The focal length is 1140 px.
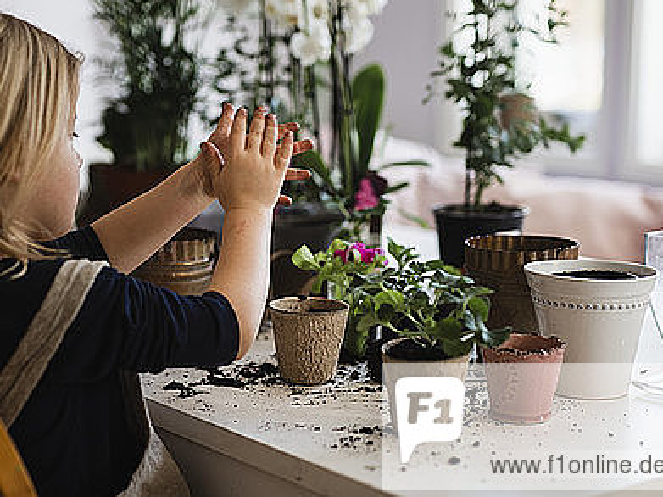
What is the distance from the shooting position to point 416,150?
12.4ft

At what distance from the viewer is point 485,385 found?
1207 millimetres

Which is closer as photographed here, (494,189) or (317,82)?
(317,82)

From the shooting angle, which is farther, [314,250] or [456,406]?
[314,250]

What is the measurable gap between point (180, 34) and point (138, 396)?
3.07ft

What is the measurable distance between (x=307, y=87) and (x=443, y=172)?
173cm

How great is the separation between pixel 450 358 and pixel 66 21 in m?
3.00

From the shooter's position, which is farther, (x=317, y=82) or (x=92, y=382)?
(x=317, y=82)

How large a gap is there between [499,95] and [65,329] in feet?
2.70

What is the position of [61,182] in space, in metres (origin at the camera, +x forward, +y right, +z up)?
(1.14, -0.27, 0.07)

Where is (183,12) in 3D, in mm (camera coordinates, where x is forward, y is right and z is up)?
(2047, -267, 427)

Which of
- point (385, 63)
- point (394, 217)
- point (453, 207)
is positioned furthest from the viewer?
point (385, 63)

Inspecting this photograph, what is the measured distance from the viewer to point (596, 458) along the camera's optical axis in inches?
39.6

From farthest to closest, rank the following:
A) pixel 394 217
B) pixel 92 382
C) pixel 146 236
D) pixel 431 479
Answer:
pixel 394 217 > pixel 146 236 > pixel 92 382 > pixel 431 479

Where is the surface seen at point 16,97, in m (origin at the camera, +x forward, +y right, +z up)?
(1.07, -0.30, 0.14)

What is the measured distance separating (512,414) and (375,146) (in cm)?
80

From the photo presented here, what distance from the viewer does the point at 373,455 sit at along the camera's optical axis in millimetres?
1013

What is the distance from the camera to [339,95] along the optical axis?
5.83ft

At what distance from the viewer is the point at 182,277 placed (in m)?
1.39

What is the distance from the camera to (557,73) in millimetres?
4124

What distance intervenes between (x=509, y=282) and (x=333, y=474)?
39 centimetres

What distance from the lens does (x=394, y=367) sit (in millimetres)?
1074

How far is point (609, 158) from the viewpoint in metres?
3.87
